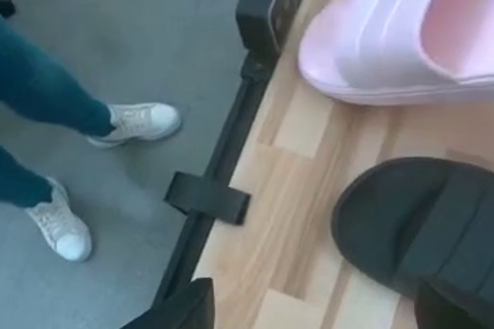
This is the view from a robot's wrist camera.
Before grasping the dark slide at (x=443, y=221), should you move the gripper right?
Yep
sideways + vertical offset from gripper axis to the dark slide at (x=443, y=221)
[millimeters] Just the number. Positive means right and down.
87, 39
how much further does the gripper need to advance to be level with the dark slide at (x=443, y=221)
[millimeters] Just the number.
147
